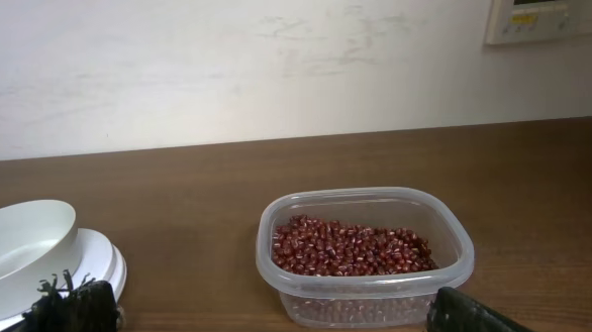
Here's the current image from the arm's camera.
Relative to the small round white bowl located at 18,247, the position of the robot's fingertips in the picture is lower.
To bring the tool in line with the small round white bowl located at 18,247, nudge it left.
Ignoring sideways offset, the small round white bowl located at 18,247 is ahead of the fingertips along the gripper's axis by 196 millimetres.
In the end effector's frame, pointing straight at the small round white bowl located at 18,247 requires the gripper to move down.
